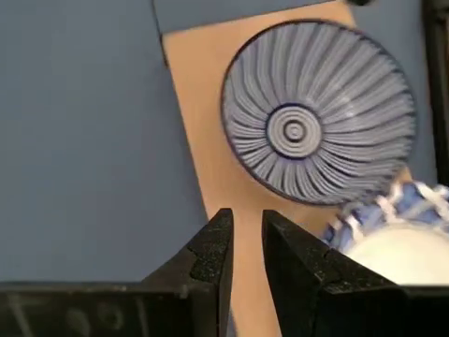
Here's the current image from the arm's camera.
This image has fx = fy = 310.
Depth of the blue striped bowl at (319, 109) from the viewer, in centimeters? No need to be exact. ~23 cm.
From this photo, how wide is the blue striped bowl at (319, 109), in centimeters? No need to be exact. ~12 cm.
